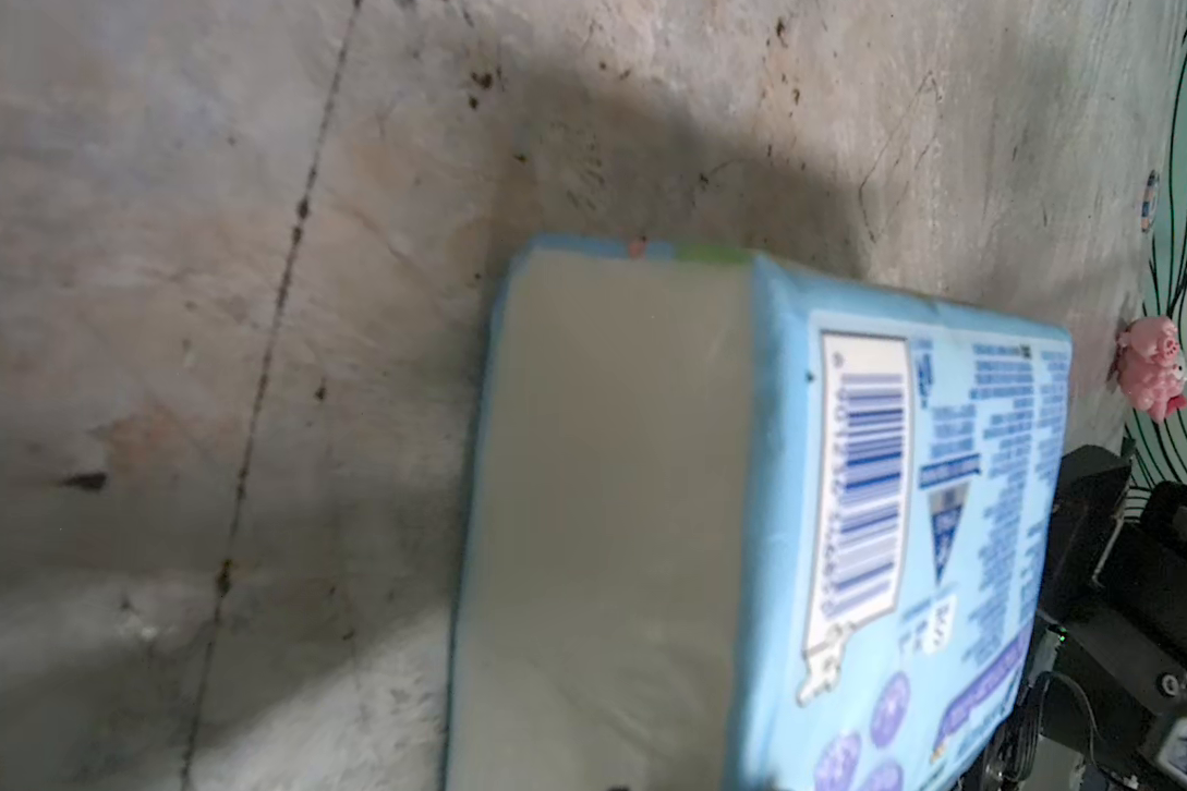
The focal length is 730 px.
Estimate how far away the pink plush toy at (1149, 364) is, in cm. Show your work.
Physical size ≈ 7.2 cm
Endpoints: (1137, 321), (1165, 418)
Apparent size = √((1165 − 1137)² + (418 − 321)²) = 101 px
Distance from the camera = focal length × physical size / apparent size = 730 × 7.2 / 101 = 52.0 cm
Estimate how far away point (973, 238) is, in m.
0.27
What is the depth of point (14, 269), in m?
0.07
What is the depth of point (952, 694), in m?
0.15
